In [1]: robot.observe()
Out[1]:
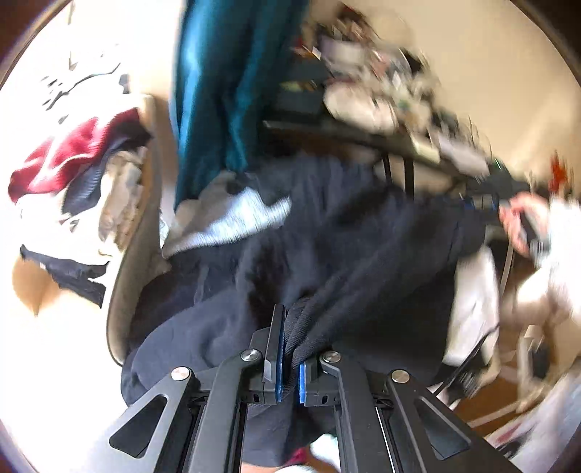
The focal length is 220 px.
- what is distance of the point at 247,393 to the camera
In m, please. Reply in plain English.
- 0.063 m, roughly.
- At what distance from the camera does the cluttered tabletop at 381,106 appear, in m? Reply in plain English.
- About 0.460 m.
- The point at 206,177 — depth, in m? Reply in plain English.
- It's 0.440 m away.
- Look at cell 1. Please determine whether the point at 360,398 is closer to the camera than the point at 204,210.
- Yes
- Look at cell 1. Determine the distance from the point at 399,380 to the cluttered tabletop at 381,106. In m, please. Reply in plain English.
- Just about 0.604 m.
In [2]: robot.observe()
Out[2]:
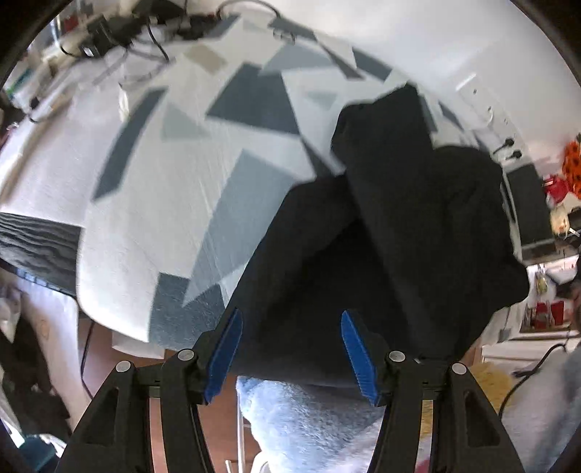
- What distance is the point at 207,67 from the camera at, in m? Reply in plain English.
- Its depth is about 0.219 m.
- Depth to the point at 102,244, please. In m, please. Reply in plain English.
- Depth: 0.156 m.
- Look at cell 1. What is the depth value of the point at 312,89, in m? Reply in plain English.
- It's roughly 0.499 m from the lens.
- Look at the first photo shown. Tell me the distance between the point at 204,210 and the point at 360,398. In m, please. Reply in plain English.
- Approximately 0.395 m.
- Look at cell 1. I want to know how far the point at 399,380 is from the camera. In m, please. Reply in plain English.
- 0.060 m, roughly.
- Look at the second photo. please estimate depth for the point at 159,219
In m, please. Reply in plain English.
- It's 0.178 m away.
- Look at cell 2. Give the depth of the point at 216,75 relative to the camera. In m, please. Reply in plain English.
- It's about 0.221 m away.
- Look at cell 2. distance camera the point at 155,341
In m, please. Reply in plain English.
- About 0.157 m.
